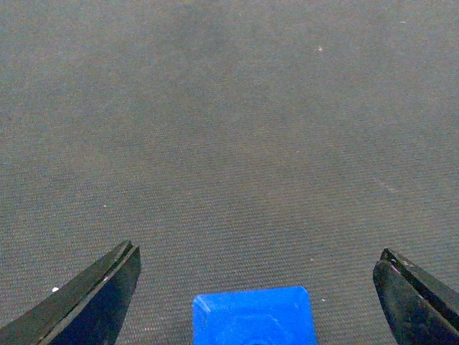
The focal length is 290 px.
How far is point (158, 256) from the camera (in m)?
0.180
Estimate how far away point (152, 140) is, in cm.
22.4
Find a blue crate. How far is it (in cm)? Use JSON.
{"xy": [271, 316], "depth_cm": 9.8}
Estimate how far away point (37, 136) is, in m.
0.228
